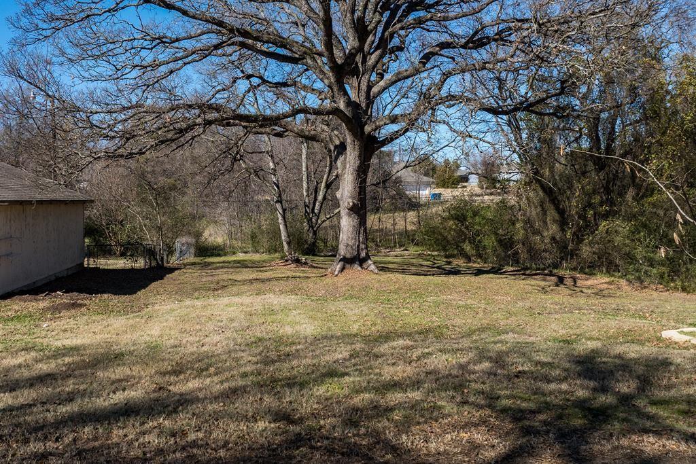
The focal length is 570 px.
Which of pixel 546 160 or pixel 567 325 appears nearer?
pixel 567 325

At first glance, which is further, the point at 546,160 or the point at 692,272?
the point at 546,160

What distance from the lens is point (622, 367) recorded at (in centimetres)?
619

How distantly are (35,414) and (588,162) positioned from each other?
15.7 m

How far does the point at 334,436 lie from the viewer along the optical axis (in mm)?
4305

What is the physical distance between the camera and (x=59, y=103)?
11.8 meters

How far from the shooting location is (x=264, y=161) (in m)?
22.4

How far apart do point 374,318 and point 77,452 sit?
623 cm

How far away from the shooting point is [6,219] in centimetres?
1288

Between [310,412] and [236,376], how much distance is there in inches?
56.6

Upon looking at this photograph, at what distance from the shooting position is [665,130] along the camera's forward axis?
14.5 meters

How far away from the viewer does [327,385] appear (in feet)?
18.5

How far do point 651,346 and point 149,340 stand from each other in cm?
679

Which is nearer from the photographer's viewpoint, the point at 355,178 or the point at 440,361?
the point at 440,361

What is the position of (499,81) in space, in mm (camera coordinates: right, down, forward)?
(3164, -3157, 11883)

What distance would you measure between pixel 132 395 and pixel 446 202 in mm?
17036

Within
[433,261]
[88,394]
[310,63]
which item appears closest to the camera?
[88,394]

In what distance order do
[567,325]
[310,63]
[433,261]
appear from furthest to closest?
[433,261] → [310,63] → [567,325]

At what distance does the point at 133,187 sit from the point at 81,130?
885cm

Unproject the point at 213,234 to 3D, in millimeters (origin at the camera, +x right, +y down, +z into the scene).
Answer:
(-5596, 85, 23672)

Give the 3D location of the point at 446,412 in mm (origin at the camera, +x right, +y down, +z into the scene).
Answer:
(840, 1530, 4824)

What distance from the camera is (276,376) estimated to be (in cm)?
599

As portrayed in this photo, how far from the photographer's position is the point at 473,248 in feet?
66.9
